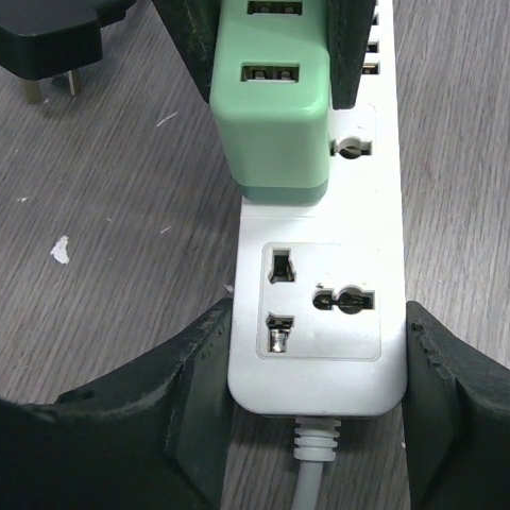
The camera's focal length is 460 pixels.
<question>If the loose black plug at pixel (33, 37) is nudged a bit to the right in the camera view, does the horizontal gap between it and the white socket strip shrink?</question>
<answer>yes</answer>
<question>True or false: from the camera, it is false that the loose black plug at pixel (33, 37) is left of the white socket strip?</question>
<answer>false</answer>
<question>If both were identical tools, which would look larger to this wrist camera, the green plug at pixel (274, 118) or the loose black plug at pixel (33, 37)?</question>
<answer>the green plug</answer>
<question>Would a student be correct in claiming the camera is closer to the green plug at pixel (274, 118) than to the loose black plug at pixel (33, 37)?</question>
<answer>yes</answer>
